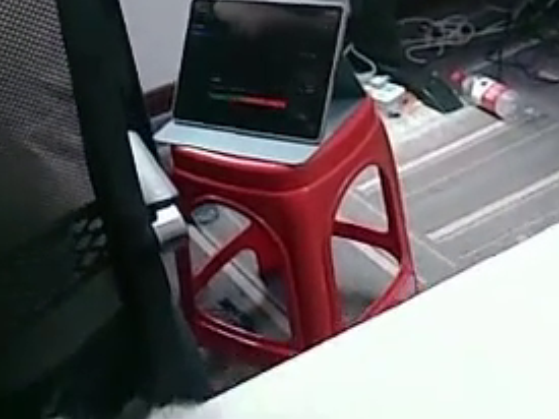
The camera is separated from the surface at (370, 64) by 2.26 m.
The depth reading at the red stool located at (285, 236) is 1.26 m.
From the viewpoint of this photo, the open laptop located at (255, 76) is 1.29 m away.
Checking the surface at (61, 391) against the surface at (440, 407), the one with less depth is the surface at (440, 407).
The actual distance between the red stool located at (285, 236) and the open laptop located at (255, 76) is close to 0.23 m.
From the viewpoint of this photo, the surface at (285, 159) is 1.22 m away.
